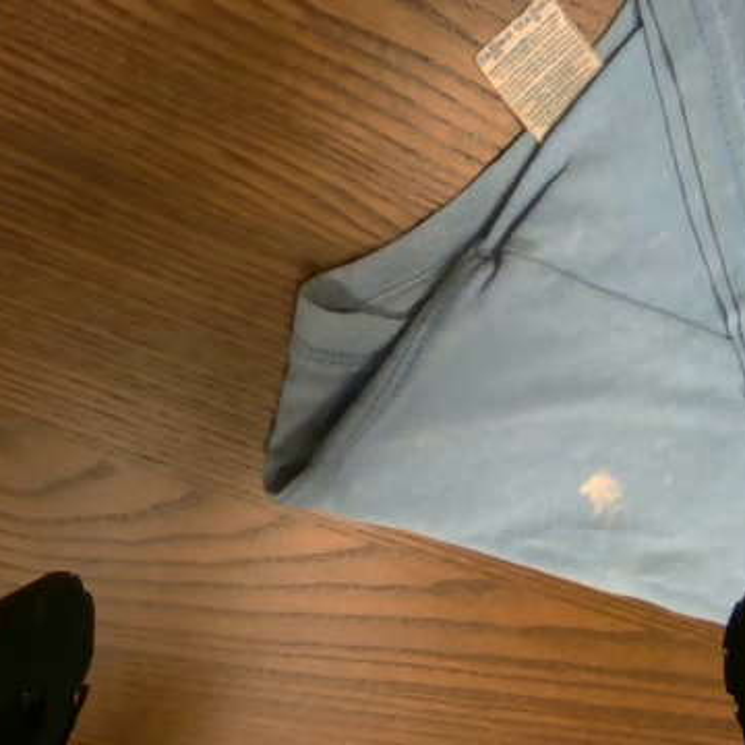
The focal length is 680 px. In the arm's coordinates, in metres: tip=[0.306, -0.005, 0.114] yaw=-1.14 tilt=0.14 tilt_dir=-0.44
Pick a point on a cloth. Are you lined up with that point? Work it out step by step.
Cloth: pixel (686, 379)
Where the gripper would land: (370, 347)
Offset right in the image ≈ 0.105 m
Offset up in the image ≈ -0.014 m
Image right, in the arm's axes = (cos(yaw), sin(yaw)) = (cos(-1.14), sin(-1.14)) = (0.418, -0.909)
Image up, in the arm's axes = (-sin(yaw), cos(yaw)) = (0.909, 0.418)
Move = offset right × image right + offset up × image up = 0.105 × (0.418, -0.909) + (-0.014) × (0.909, 0.418) = (0.031, -0.101) m
New position = tip + move = (0.306, -0.005) + (0.031, -0.101) = (0.337, -0.106) m
Distance to move = √(0.031² + (-0.101)²) = 0.106 m
Lined up (within 0.02 m)? 0.106 ≥ 0.02, so no
